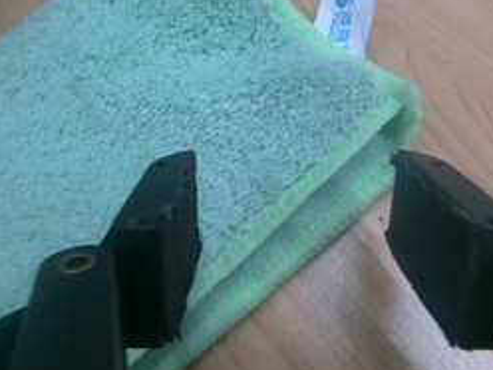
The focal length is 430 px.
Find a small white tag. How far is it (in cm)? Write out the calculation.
Position in the image: (344, 14)
Endpoints: (318, 15), (370, 25)
Apparent span = sqrt((370 - 318)^2 + (25 - 15)^2) = 53 px
Physical span ≈ 2.0 cm
Distance from the camera = focal length * physical span / apparent span = 430 * 2.0 / 53 = 16.2 cm
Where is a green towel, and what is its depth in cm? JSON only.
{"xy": [169, 60], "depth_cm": 14.1}
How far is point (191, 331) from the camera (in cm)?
11.7
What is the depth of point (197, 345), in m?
0.117
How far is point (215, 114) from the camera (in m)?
0.133
